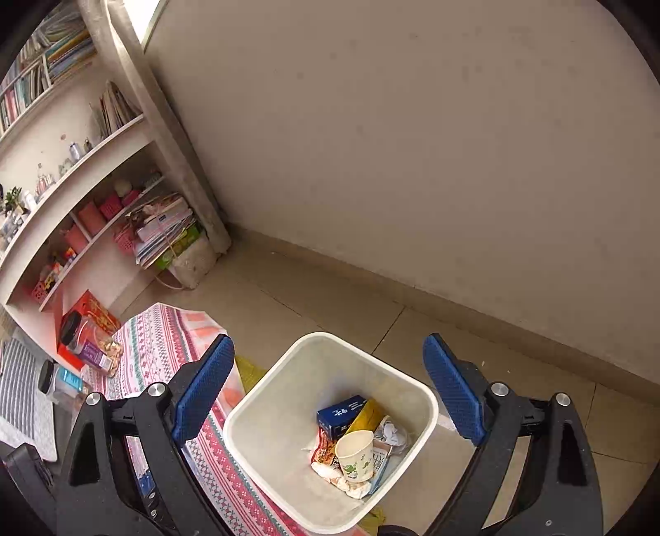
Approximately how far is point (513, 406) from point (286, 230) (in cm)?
82.5

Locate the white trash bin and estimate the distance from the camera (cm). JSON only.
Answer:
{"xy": [330, 429], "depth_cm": 40.7}

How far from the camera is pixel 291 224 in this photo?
2.562ft

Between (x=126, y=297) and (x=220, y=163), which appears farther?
(x=126, y=297)

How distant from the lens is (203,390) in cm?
7.6

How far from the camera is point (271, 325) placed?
75.7 centimetres

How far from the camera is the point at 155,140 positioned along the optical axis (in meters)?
0.727

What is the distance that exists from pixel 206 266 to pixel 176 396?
1.104m

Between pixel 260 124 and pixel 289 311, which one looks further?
pixel 289 311

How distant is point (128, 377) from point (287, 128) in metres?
0.667

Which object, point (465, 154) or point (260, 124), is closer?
point (465, 154)

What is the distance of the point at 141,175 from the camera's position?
0.912m

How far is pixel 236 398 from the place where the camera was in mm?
401

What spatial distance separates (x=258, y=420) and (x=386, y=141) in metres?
0.491

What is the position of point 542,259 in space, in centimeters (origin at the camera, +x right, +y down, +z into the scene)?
(34.3, -1.5, 30.4)

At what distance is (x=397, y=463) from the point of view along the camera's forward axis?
14.27 inches

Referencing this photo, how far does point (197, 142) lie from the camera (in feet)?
2.708

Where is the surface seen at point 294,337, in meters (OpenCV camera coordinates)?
(-0.102, 0.194, 0.699)
